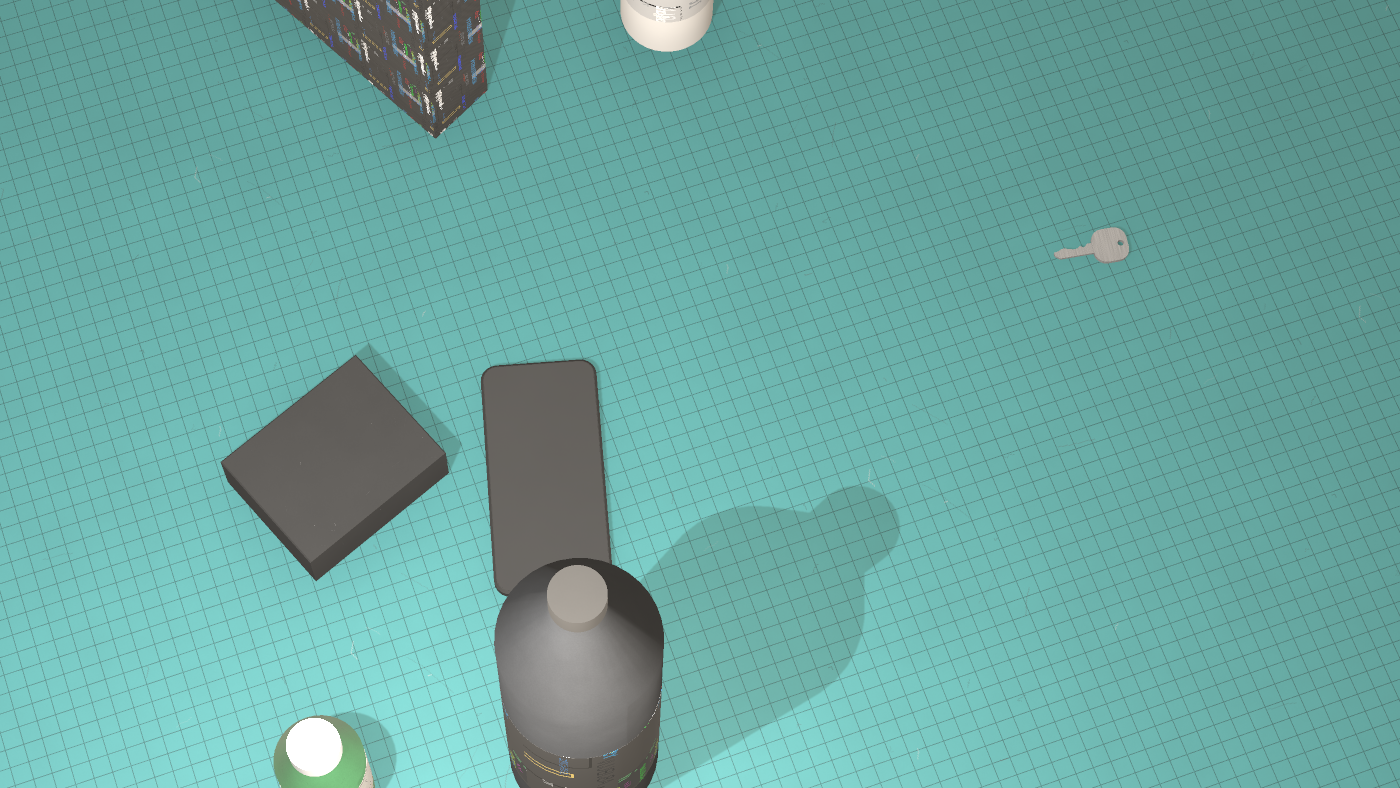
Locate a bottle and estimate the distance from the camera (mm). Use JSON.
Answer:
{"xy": [580, 677], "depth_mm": 1492}

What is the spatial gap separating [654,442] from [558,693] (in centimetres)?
34.1

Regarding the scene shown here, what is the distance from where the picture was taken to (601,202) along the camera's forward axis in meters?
1.874

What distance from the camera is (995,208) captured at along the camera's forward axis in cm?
188.0

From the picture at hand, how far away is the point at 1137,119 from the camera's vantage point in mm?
1905

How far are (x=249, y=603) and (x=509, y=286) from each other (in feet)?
0.844

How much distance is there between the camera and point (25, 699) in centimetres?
174.8

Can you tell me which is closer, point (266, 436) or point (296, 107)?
point (266, 436)

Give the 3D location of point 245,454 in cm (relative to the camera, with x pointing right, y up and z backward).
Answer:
(-27.2, -3.6, -176.7)

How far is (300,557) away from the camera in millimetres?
1762

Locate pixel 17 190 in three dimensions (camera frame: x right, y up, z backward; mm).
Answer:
(-431, 128, -1866)

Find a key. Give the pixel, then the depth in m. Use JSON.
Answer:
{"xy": [1101, 247], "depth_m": 1.868}

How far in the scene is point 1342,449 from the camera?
5.994ft

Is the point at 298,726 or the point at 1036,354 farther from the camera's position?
the point at 1036,354

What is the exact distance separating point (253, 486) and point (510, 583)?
0.537ft

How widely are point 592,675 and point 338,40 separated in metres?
0.564

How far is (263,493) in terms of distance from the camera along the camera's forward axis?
175.8 centimetres

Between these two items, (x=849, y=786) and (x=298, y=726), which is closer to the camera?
(x=298, y=726)

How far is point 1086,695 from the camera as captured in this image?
1766 mm
